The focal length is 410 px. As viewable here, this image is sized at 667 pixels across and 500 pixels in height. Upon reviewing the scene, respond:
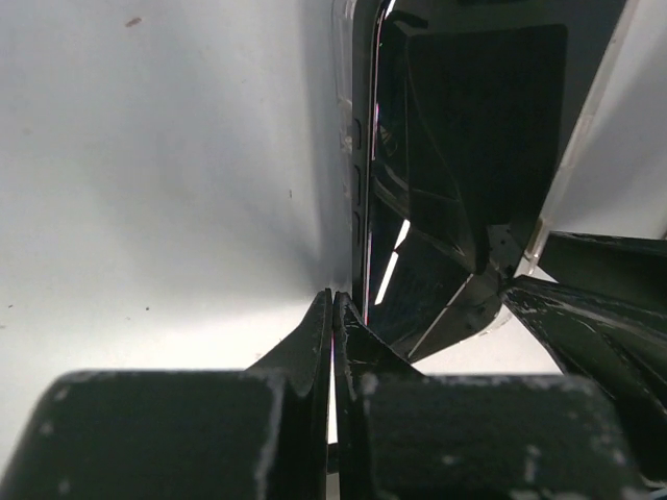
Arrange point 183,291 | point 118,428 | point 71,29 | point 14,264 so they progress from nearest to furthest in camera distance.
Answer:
point 118,428
point 71,29
point 14,264
point 183,291

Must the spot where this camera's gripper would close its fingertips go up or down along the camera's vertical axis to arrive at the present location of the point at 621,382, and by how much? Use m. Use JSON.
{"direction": "down", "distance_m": 0.026}

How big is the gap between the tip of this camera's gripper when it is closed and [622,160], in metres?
0.125

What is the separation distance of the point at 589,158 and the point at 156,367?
0.591 feet

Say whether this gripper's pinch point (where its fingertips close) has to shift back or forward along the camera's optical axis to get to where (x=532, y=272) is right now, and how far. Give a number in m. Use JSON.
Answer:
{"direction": "forward", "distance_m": 0.027}

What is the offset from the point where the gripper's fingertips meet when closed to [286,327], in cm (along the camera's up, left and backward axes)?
(-1.2, 1.8, -1.2)

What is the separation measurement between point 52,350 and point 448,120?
14.5 cm

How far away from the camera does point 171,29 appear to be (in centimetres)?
8.6

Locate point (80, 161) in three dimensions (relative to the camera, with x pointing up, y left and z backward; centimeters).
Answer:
(2.2, 6.2, -9.8)

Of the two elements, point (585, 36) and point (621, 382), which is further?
point (621, 382)

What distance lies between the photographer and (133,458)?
0.030m

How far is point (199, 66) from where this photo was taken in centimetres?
9.2

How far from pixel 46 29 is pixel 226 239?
6.5 centimetres

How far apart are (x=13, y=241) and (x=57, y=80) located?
46mm

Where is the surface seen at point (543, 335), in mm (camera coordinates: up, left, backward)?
(-31, -77, -151)

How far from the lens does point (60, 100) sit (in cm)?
8.8

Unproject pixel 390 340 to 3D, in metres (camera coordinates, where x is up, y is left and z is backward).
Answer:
(-0.036, -0.022, -0.167)

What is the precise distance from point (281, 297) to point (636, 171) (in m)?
0.150

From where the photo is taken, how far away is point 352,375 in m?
0.075

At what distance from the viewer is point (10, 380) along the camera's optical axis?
135mm

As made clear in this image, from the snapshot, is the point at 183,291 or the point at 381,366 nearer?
the point at 381,366

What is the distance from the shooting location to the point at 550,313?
5.61 inches

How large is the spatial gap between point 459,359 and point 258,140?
168 mm

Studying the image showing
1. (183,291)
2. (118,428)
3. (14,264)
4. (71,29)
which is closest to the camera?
(118,428)

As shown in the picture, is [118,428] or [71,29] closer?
[118,428]

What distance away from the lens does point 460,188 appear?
0.436 ft

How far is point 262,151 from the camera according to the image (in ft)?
0.362
